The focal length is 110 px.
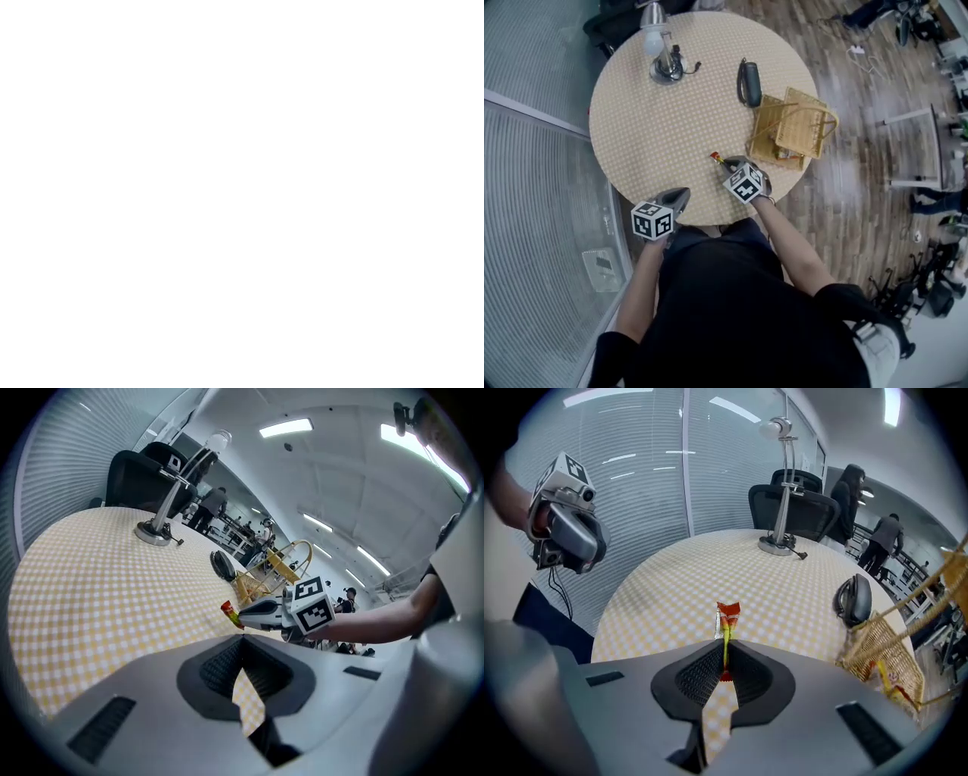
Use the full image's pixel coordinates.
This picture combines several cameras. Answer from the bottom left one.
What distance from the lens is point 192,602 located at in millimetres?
294

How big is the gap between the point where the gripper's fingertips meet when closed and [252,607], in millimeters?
158

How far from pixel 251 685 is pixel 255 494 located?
452.4 centimetres

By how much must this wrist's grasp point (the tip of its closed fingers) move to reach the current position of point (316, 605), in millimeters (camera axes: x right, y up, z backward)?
(113, 13, -51)

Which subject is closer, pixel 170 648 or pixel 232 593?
pixel 170 648

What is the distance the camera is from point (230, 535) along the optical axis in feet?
12.956

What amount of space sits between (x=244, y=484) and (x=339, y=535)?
413.9 cm

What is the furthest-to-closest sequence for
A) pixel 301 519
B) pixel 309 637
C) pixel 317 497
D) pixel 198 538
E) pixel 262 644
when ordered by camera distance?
pixel 301 519
pixel 317 497
pixel 198 538
pixel 309 637
pixel 262 644

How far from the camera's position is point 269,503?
377.9 cm

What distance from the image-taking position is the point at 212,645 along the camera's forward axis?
8.0 cm

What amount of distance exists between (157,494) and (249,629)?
0.802 m

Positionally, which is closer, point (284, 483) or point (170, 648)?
point (170, 648)

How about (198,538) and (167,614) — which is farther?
(198,538)

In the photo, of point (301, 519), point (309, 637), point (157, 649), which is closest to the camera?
point (157, 649)

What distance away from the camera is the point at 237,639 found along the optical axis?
95 millimetres

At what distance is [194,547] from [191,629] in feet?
1.499

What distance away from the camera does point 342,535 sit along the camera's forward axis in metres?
3.463

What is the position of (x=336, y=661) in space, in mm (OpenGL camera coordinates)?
(56, -48, -47)

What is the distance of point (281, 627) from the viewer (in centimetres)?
21.4

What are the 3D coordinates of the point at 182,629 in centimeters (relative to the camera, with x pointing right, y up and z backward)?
(-12.5, -10.6, -21.6)

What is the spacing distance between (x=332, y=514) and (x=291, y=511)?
1.697 meters

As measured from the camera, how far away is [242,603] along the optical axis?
0.408 meters

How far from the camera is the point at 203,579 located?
40.5 cm

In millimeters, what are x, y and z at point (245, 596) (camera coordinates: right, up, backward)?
(14, -57, -416)

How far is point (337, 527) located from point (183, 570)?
17.330ft

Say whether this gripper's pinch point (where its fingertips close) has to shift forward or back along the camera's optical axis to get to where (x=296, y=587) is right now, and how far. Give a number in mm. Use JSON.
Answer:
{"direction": "forward", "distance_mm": 109}

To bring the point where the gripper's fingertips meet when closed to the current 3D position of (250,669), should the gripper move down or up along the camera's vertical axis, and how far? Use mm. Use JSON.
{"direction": "down", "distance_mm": 28}
